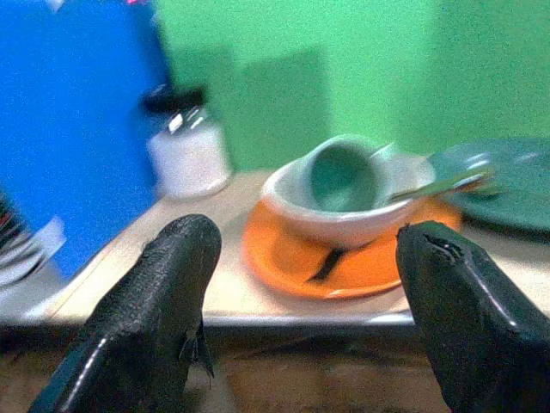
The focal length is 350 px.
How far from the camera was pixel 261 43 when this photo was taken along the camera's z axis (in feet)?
1.656

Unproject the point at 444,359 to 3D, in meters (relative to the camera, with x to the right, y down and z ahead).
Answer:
(0.036, 0.033, 0.075)

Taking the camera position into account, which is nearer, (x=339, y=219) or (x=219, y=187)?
(x=339, y=219)

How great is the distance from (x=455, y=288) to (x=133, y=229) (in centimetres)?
46.4

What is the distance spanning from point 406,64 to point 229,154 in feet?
0.986

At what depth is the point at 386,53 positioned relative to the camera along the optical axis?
49.1 cm

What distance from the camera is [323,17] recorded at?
0.480m

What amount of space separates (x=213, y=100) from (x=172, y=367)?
52.3cm

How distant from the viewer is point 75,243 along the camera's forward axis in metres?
0.393

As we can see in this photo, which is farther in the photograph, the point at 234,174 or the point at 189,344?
the point at 234,174

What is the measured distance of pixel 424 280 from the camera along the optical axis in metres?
0.084

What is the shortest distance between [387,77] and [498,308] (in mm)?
501

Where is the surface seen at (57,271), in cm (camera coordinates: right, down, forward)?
(-23.6, 7.0, 37.3)

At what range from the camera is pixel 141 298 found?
6.4cm

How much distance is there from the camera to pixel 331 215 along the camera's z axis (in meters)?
0.291

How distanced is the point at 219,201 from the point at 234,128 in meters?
0.131

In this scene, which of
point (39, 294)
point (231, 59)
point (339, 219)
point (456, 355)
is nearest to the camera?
point (456, 355)

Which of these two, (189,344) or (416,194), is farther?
(416,194)

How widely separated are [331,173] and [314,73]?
0.237 meters

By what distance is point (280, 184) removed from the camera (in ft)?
1.146

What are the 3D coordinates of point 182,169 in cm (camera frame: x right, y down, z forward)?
(-13.7, -5.1, 50.2)

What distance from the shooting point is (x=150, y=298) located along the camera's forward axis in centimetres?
6.4

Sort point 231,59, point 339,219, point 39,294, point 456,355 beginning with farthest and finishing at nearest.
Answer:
point 231,59
point 39,294
point 339,219
point 456,355
